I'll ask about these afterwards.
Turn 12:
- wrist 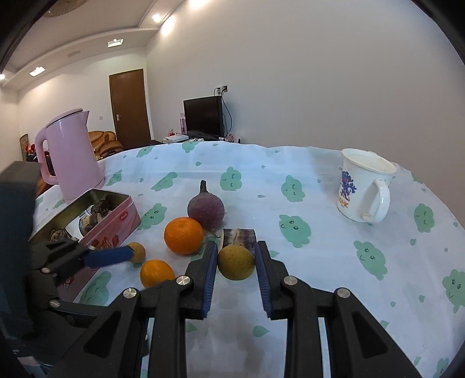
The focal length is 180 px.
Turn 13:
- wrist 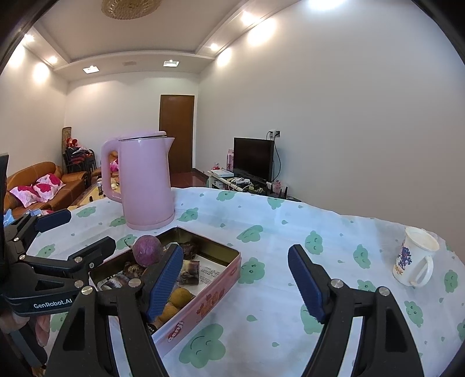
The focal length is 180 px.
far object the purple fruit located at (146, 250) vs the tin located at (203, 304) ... The purple fruit.
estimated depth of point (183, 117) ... 3.957 meters.
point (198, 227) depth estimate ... 0.424 meters.
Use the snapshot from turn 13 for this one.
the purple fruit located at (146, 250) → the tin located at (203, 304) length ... 0.112 meters.
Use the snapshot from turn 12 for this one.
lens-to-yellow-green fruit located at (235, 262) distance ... 0.107 meters.
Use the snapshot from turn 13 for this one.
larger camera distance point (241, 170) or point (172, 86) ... Point (172, 86).
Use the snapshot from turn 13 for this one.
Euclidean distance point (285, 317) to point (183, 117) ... 4.562 meters.
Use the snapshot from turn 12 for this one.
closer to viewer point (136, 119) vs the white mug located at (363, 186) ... The white mug located at (363, 186).
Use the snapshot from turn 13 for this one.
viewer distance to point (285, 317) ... 0.195 meters.
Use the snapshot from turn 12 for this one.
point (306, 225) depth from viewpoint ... 0.236 meters.
